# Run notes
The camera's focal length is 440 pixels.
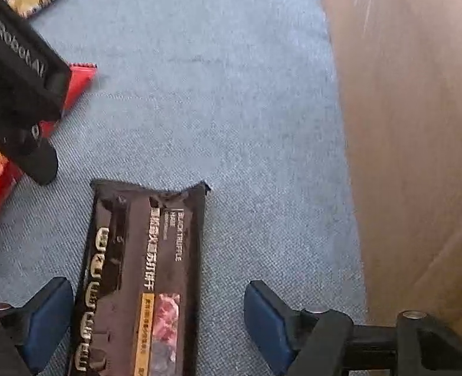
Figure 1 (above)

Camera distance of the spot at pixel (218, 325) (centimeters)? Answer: 16.6 centimeters
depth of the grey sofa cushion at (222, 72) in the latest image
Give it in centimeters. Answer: 25.2 centimeters
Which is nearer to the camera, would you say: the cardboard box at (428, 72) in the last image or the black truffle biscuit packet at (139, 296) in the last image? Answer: the cardboard box
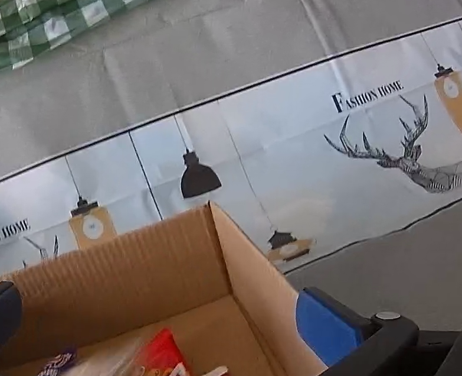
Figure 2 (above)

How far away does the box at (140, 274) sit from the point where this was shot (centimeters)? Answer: 40.8 centimeters
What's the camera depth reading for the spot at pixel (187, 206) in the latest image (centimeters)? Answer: 62.8 centimeters
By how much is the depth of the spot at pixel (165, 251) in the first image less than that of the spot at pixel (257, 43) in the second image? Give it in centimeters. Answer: 50.2 centimeters
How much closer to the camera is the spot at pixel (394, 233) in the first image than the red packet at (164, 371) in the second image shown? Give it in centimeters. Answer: 16.3 centimeters
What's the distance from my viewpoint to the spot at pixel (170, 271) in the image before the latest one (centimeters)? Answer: 15.0 centimeters
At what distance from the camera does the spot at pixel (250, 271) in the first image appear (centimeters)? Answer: 18.1 centimeters
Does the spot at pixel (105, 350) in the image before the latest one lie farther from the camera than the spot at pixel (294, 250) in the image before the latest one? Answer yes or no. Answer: no
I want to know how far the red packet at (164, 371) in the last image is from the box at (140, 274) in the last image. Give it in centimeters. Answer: 11.7 centimeters
